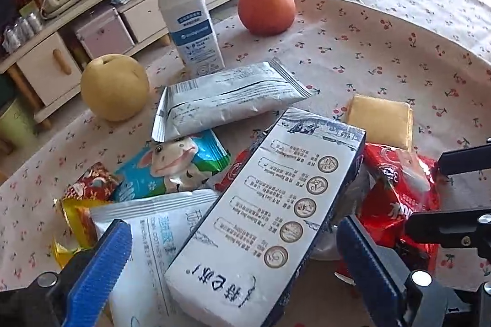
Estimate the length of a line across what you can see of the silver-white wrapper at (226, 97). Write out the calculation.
Real size ≈ 14.3 cm
Edge pixels: (154, 118), (294, 78)
Size in pixels = √((294 - 154)² + (118 - 78)²) = 146 px
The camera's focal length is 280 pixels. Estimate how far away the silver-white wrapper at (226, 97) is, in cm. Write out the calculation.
Distance from the camera = focal length × real size / size in pixels = 280 × 14.3 / 146 = 27.4 cm
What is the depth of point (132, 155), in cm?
27.7
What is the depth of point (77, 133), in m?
0.333
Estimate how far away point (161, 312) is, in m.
0.133
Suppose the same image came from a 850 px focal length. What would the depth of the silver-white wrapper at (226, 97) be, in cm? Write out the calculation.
Distance from the camera = focal length × real size / size in pixels = 850 × 14.3 / 146 = 83.3 cm
